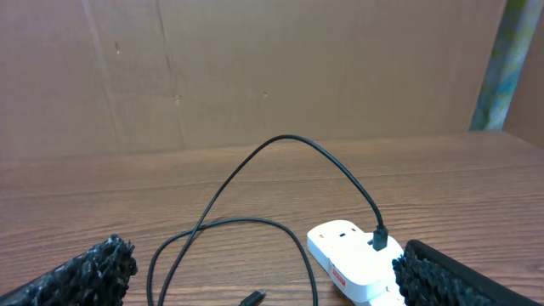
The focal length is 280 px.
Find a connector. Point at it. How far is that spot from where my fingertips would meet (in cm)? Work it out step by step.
Where the fingertips would meet: pixel (269, 252), depth ≈ 9.5 cm
Connector: pixel (380, 233), depth ≈ 25.4 cm
Forward = object depth − fingertip depth = 25.4 − 9.5 = 15.9 cm
Right of the fingertips ≈ 10.2 cm
Down from the fingertips ≈ 4.1 cm
Straight-line distance = √(forward² + right² + down²) = √(15.9² + 10.2² + 4.1²) = 19.3 cm
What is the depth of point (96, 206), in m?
0.45
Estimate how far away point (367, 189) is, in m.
0.44
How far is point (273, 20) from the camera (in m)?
0.53
